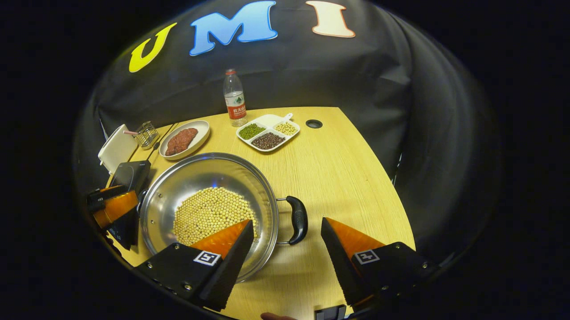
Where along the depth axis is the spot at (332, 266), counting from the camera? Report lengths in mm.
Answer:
approximately 159 millimetres
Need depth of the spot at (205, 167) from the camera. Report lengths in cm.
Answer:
approximately 26 centimetres
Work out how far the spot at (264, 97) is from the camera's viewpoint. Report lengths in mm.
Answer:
approximately 509 millimetres
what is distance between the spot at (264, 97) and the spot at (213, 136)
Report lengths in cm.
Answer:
approximately 26 centimetres
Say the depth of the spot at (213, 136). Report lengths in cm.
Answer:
approximately 44 centimetres
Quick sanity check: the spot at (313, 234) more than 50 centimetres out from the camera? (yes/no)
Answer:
no
